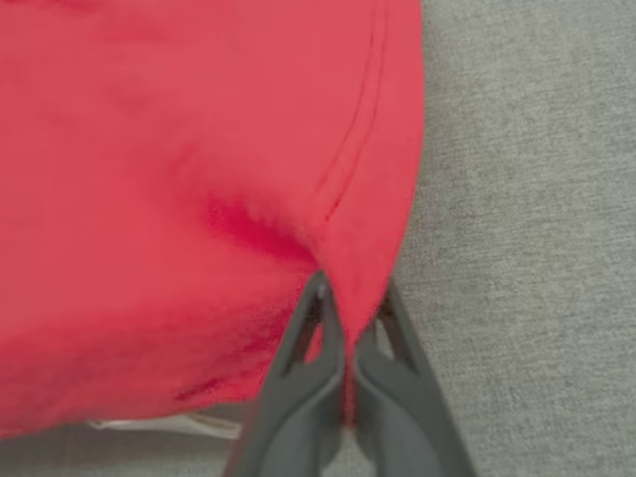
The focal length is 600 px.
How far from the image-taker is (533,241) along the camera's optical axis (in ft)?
0.575

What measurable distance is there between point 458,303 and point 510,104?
7.8cm

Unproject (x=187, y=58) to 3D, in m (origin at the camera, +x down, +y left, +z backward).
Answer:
(-0.073, 0.053, -0.244)

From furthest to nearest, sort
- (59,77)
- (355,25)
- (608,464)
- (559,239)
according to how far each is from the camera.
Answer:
(59,77) → (355,25) → (559,239) → (608,464)

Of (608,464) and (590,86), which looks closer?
(608,464)

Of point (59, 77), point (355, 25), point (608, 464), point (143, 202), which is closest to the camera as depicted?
point (608, 464)

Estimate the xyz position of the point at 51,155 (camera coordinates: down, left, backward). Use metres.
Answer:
(-0.032, 0.101, -0.229)

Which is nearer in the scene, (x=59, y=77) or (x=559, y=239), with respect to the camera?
(x=559, y=239)

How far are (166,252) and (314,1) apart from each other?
13.5 centimetres

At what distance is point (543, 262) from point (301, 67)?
0.367ft

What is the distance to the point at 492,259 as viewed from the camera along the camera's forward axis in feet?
0.574

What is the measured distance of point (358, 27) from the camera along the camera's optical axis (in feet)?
0.764

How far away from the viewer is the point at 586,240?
172mm

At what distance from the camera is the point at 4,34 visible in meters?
0.296

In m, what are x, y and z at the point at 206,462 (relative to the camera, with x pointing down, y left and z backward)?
(0.060, 0.030, -0.163)

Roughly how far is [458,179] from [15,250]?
0.145m

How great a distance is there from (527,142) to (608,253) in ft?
0.151

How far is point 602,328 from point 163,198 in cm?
13.6

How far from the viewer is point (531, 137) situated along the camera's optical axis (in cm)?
19.6

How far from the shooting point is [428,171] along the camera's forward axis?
0.196m

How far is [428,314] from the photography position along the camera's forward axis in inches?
6.68

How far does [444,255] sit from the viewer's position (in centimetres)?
17.9

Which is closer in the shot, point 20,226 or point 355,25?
point 20,226
